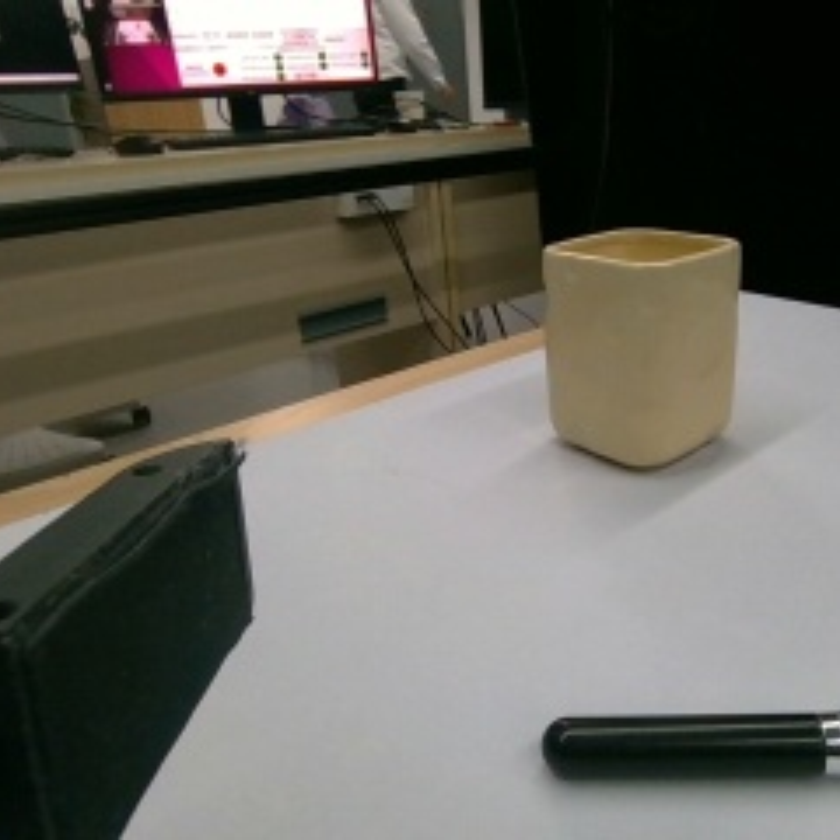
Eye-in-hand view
**Question:** From this photo, how wide is the cup at (638, 281)?
**Answer:** Maybe 97 mm.

**Question:** Give me the depth of the cup at (638, 281).
**Answer:** Approximately 355 mm.

